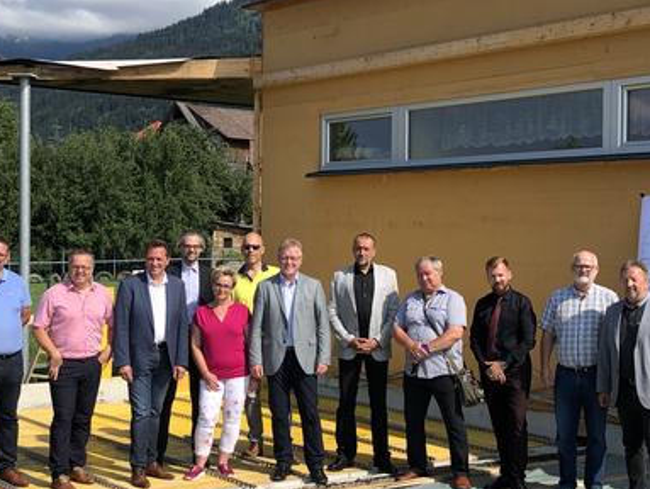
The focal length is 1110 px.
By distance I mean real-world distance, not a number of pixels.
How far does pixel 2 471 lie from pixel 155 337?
1.46 m

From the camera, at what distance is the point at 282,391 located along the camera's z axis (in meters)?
7.95

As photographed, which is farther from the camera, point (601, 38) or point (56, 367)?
point (601, 38)

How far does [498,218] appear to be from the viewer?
1032cm

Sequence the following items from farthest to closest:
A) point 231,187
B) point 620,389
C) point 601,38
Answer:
point 231,187
point 601,38
point 620,389

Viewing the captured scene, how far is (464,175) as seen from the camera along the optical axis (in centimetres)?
1062

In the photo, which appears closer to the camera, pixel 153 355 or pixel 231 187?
pixel 153 355

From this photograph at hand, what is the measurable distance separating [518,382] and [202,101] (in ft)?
25.3

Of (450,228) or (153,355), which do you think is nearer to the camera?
(153,355)

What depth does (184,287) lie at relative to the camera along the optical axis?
7.97m

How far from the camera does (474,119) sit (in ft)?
34.8

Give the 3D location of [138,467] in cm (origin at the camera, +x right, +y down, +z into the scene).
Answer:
(-131, 156, 764)

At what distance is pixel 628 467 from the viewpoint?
7.35 m

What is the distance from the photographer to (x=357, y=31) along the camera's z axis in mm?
11597

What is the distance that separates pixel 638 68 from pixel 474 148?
5.98ft

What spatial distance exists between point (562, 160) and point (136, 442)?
4488 millimetres

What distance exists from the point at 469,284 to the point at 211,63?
3.90 meters

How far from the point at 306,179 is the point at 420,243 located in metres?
1.75

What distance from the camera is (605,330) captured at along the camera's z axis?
7.49 metres

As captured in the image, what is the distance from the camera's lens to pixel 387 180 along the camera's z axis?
1125 centimetres

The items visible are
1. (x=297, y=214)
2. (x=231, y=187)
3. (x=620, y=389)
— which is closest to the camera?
(x=620, y=389)

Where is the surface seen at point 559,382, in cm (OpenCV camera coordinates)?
(164, 97, 785)

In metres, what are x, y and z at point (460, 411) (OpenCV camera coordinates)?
(0.99, 1.22, 8.11)
